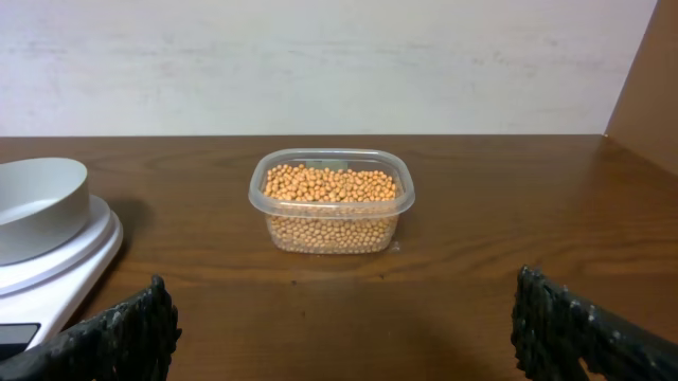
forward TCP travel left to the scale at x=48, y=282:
5.8 inches
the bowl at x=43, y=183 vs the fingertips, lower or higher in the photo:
higher
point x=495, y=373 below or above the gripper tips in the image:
below
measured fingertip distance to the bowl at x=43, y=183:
14.3 inches
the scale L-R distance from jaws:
left: 9.2 inches
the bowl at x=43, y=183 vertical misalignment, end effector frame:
down: 2.3 inches
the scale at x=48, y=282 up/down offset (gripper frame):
down: 4.4 inches
